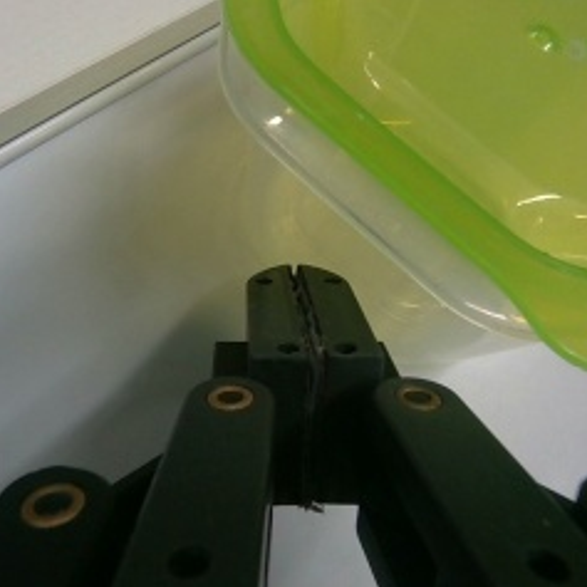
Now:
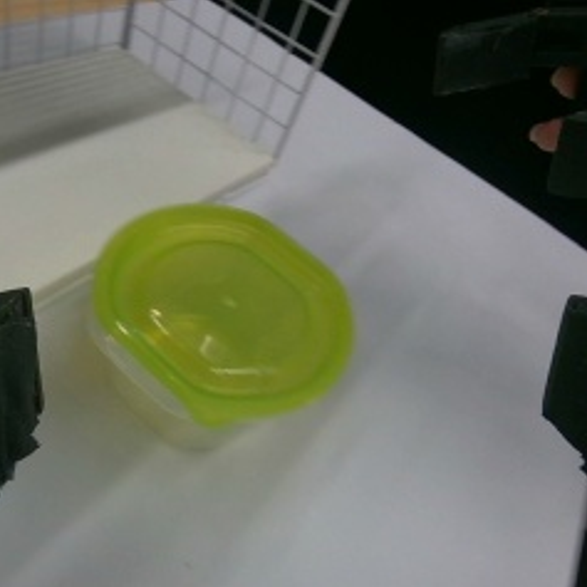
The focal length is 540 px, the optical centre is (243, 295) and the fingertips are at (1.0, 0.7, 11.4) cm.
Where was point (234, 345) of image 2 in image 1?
[560, 141]
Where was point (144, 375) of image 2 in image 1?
[368, 197]
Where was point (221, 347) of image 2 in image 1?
[533, 143]
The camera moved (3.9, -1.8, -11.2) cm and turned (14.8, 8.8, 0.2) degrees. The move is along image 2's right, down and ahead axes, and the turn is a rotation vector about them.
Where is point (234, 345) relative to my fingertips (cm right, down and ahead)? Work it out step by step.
In image 1: (560, 141)
Lens distortion: small
With the camera's turn undone = (560, 141) rotated by (-14.8, -8.8, -0.2) degrees = (447, 289)
Disparity in x = 447 - 234 = 213 px
Pixels from centre = 447 - 243 = 204 px
Depth = (focal length * move right - pixels from centre * move ahead) / disparity = (540 * 3.9 - 204 * (-11.2)) / 213 = (2106 - (-2284.8)) / 213 = 4390.8 / 213 = 20.6 cm
Right of the camera = (x - centre x) * depth / focal length = (234 - 243) * 20.6 / 540 = -0.3 cm
Down from the camera = (y - centre y) * depth / focal length = (345 - 295) * 20.6 / 540 = 1.9 cm
From the fingertips = (right, down, depth) - fingertips = (-0.3, 1.9, 20.6) - (1.0, 0.7, 11.4) = (-1.3, 1.2, 9.2) cm
If I closed now, would that point be between the fingertips? no
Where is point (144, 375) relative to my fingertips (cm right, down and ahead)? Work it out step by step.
In image 1: (368, 197)
Lens distortion: small
With the camera's turn undone = (368, 197) rotated by (-14.8, -8.8, -0.2) degrees = (281, 338)
Disparity in x = 281 - 144 = 137 px
Pixels from centre = 281 - 243 = 38 px
Depth = (focal length * move right - pixels from centre * move ahead) / disparity = (540 * 3.9 - 38 * (-11.2)) / 137 = (2106 - (-425.6)) / 137 = 2531.6 / 137 = 18.5 cm
Right of the camera = (x - centre x) * depth / focal length = (144 - 243) * 18.5 / 540 = -3.4 cm
Down from the camera = (y - centre y) * depth / focal length = (375 - 295) * 18.5 / 540 = 2.7 cm
From the fingertips = (right, down, depth) - fingertips = (-3.4, 2.7, 18.5) - (1.0, 0.7, 11.4) = (-4.4, 2.0, 7.1) cm
If I closed now, would that point be between the fingertips? no
